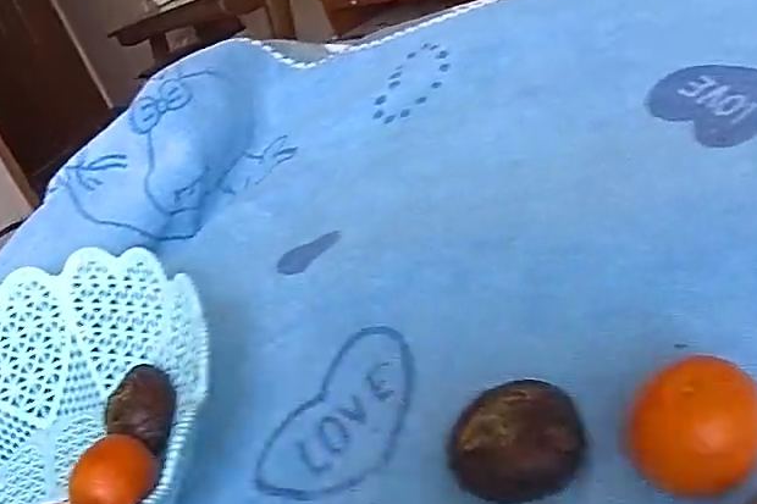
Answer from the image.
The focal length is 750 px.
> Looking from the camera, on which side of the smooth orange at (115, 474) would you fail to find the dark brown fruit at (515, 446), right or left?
left
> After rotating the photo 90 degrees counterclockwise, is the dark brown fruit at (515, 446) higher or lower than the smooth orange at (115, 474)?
higher
